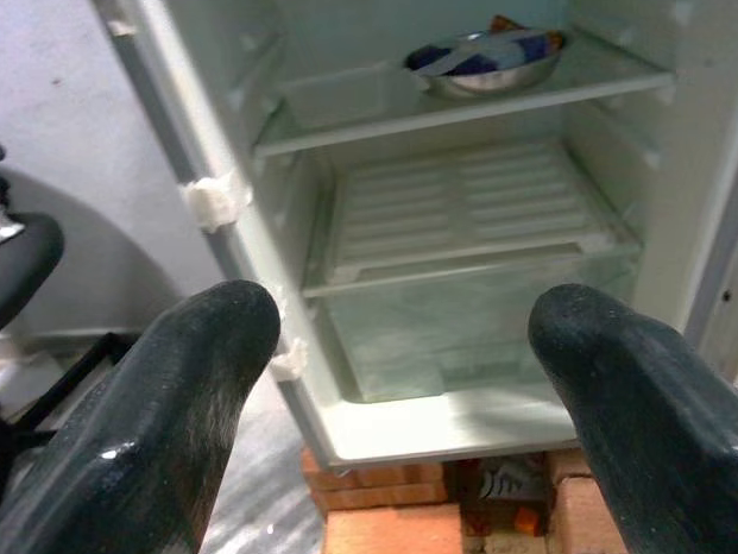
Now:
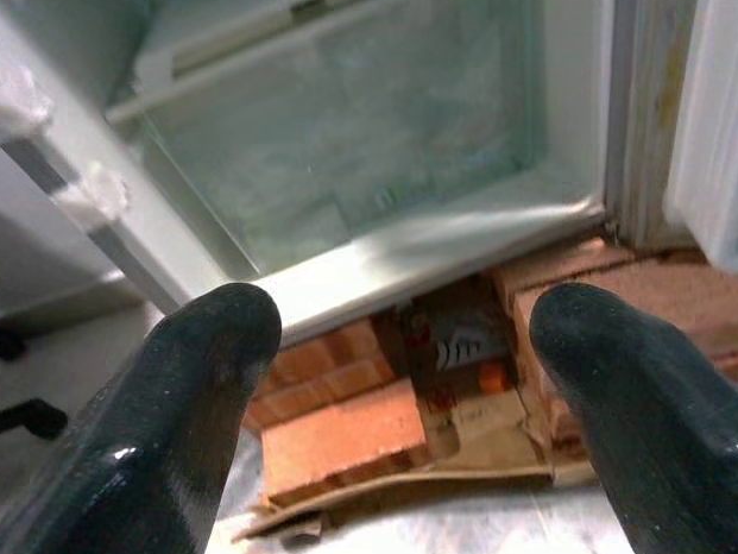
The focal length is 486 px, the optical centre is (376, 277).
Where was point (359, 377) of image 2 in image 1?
[419, 494]
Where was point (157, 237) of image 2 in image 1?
[313, 381]
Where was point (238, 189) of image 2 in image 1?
[372, 347]
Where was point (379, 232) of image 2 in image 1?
[466, 393]
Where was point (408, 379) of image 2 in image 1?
[457, 505]
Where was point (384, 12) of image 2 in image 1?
[517, 271]
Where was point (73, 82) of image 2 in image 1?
[292, 277]
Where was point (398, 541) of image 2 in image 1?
out of view
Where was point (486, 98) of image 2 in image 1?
hidden
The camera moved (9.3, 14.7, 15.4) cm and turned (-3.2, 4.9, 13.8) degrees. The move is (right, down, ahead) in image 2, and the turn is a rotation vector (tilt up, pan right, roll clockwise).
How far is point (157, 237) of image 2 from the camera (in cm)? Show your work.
Same point in image 1: (313, 381)
Lens distortion: small
With the camera's turn undone = (313, 381) rotated by (3.2, -4.9, -13.8) degrees = (295, 371)
Parallax in x = 295 - 157 = 138 px
Pixels from centre = 295 - 376 = -81 px
Depth = (focal length * move right - pixels from centre * move ahead) / parallax = (486 * 9.3 - (-81) * 15.4) / 138 = (4519.8 - (-1247.4)) / 138 = 5767.2 / 138 = 41.8 cm
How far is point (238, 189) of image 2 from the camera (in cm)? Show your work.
Same point in image 1: (372, 347)
Lens distortion: small
With the camera's turn undone = (372, 347) rotated by (3.2, -4.9, -13.8) degrees = (344, 324)
Parallax in y = 324 - 189 = 135 px
Pixels from centre = 324 - 277 = 47 px
Depth = (focal length * move down - pixels from centre * move ahead) / parallax = (486 * 14.7 - 47 * 15.4) / 135 = (7144.2 - 723.8) / 135 = 6420.4 / 135 = 47.6 cm
